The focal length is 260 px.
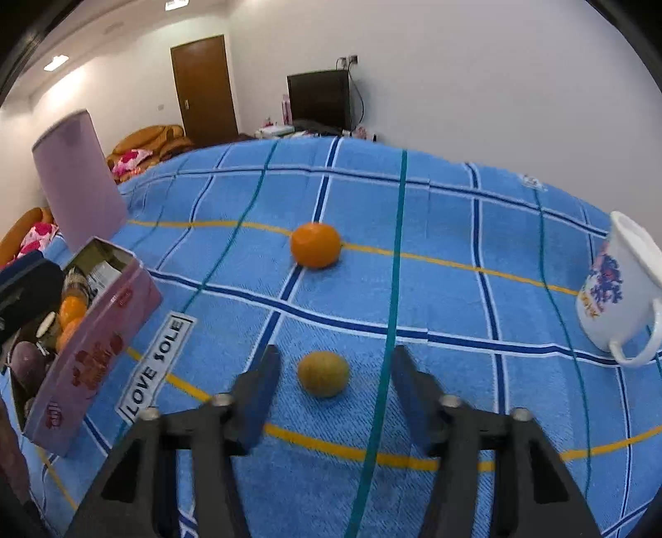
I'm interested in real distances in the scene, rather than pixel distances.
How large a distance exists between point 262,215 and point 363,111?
158.3 centimetres

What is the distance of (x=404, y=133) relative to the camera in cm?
124.0

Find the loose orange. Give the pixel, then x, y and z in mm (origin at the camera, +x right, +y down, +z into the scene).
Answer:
(316, 250), at (-13, -26, 191)

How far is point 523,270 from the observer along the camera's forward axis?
0.191 m

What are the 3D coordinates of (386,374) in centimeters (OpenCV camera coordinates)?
(3.1, 5.2, 14.0)

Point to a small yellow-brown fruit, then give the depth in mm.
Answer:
[324, 373], 122 mm

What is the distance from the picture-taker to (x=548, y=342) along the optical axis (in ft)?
0.446

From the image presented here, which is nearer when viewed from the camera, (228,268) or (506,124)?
(228,268)

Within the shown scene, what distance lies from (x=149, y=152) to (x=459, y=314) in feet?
12.484

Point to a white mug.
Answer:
[621, 289]

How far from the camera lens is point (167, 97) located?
2.450 meters

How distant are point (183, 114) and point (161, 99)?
0.480 meters

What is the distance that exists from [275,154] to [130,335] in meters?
0.246

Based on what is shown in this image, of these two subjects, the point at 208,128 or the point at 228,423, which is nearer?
the point at 228,423

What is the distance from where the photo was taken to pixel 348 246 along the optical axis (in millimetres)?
219

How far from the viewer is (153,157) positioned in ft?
7.956

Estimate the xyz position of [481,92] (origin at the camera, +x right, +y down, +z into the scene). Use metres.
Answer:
(0.656, -0.856, 0.735)

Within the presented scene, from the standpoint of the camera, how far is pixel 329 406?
0.129 m

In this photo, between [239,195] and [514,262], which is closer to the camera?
[514,262]

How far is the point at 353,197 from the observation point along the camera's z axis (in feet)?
0.777
